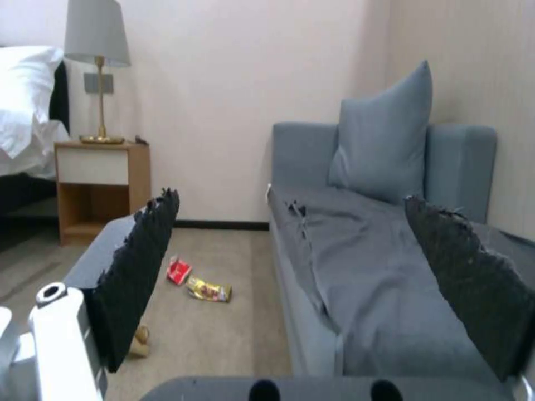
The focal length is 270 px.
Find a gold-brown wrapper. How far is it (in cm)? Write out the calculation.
Pixel: (201, 290)
Edges: (186, 285), (230, 296)
Apparent size = sqrt((230 - 186)^2 + (296 - 285)^2) = 45 px
Actual size: about 19.6 cm
Depth = focal length * actual size / apparent size = 270 * 19.6 / 45 = 117.6 cm
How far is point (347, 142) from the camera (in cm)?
157.8
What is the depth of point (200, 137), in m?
1.862
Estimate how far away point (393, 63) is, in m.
1.792
